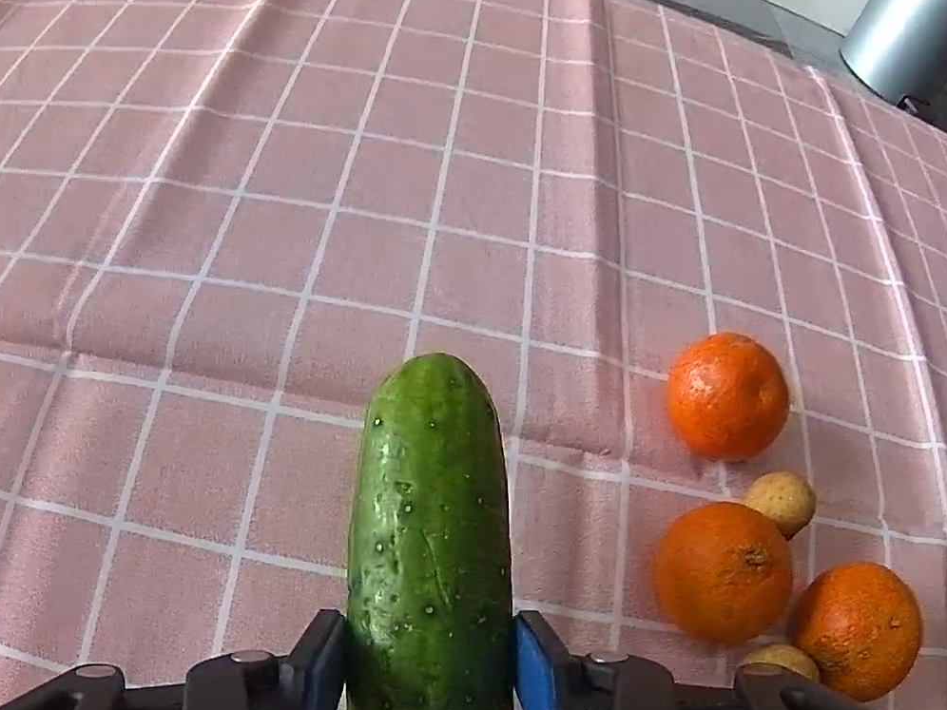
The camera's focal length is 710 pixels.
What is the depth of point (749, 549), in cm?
18.6
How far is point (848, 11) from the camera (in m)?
1.195
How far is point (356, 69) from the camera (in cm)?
29.4
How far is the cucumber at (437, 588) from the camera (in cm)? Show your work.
Real size ≈ 3.2 cm
Endpoints: (348, 588), (511, 588)
Apparent size = 511 − 348 = 163 px
Depth = focal length × real size / apparent size = 710 × 3.2 / 163 = 13.9 cm
